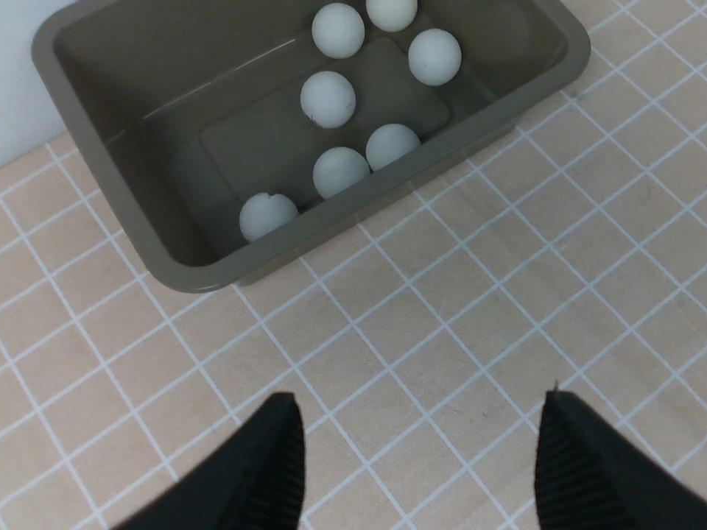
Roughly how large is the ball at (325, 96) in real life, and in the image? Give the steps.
Real size ≈ 4.0 cm
Edges: (307, 79), (349, 118)
Size in pixels = √((349 - 307)² + (118 - 79)²) = 57 px
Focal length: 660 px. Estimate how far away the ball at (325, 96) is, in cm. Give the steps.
Distance from the camera = focal length · real size / size in pixels = 660 · 4.0 / 57 = 46.3 cm
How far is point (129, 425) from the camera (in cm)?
42.2
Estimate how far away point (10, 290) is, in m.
0.457
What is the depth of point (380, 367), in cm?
43.5
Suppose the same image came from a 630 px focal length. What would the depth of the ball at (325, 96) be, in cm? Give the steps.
Distance from the camera = focal length · real size / size in pixels = 630 · 4.0 / 57 = 44.2 cm
